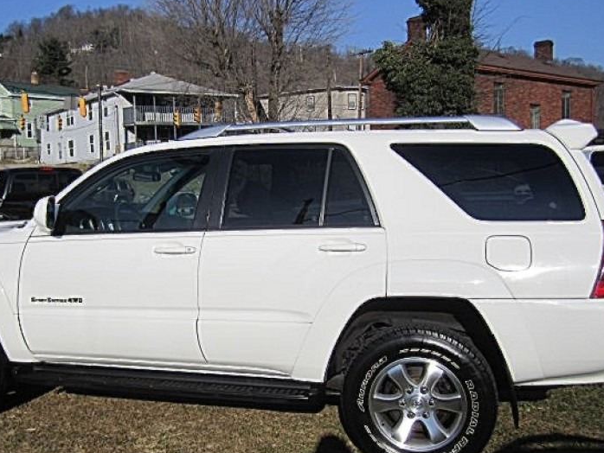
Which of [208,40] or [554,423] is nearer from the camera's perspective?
[554,423]

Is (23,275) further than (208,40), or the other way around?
(208,40)

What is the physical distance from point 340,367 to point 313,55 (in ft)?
57.1

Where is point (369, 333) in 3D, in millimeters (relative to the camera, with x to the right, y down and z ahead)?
(395, 627, 4048)

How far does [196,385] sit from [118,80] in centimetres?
5412

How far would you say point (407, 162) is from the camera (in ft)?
13.1

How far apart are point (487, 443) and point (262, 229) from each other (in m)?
1.79

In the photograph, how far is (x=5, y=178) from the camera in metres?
13.3

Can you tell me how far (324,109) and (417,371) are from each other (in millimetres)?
22958

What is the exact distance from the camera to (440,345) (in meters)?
3.74

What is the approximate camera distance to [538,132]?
4.00 m

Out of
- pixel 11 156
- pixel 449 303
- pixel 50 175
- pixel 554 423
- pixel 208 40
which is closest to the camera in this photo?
pixel 449 303

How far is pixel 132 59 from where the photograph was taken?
3835 cm

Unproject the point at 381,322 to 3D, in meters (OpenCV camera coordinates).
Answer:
(0.46, 0.57, 4.05)

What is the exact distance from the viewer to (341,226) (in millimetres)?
3912

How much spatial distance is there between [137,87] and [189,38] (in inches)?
1147

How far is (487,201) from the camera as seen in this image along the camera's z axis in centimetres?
386

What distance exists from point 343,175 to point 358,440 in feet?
4.95

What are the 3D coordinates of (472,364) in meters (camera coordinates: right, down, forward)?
(0.90, 0.73, 3.70)

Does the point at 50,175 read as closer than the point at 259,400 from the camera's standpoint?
No

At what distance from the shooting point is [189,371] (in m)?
4.10

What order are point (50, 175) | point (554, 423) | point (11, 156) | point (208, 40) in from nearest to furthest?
1. point (554, 423)
2. point (50, 175)
3. point (208, 40)
4. point (11, 156)

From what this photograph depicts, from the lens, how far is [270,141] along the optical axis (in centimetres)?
421
